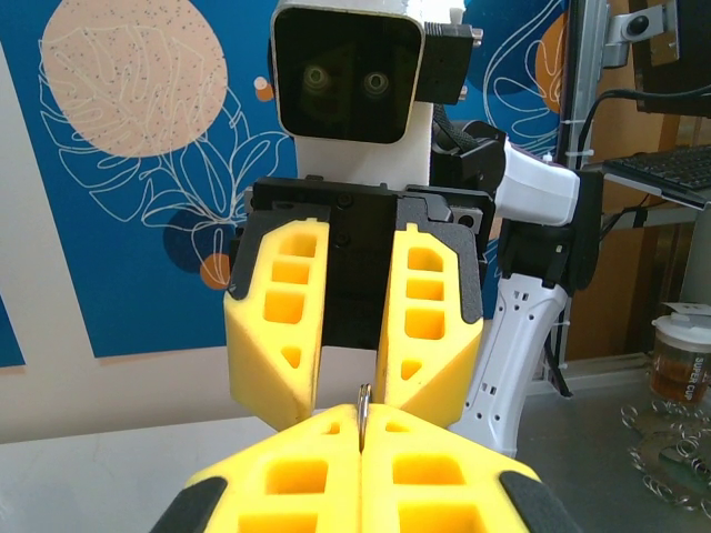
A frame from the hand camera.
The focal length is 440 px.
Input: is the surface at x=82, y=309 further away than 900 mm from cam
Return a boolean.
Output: False
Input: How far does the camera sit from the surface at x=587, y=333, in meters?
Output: 1.035 m.
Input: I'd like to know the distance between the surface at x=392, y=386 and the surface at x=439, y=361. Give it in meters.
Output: 0.014 m.
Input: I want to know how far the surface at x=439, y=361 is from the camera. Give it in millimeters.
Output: 106 mm.
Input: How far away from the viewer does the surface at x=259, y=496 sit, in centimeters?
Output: 6.1 cm.
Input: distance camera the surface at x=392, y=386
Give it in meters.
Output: 0.100 m.
